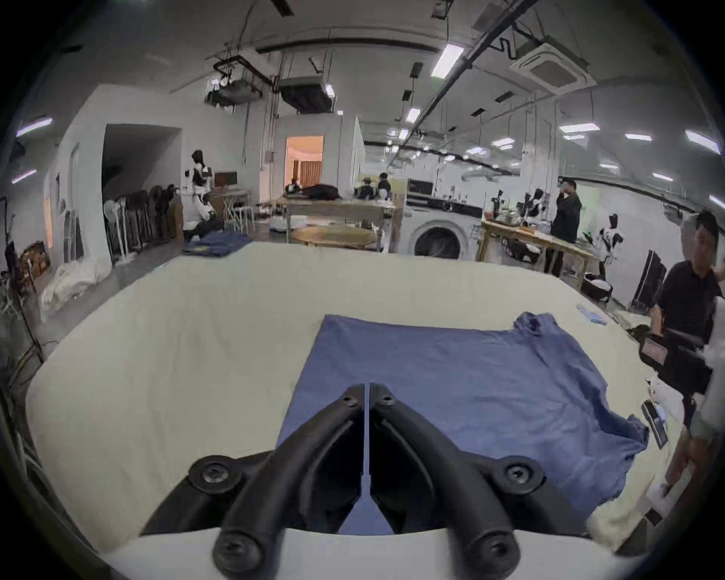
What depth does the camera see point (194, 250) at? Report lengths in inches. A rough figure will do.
27 inches, roughly.
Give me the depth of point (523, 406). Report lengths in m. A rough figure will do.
Roughly 0.24 meters from the viewpoint.
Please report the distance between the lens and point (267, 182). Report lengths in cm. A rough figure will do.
Around 526 centimeters.
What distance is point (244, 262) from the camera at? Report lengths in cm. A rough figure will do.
About 68 centimeters from the camera.
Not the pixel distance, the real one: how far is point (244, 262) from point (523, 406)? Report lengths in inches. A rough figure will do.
Just about 33 inches.
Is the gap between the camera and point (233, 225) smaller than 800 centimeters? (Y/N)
Y
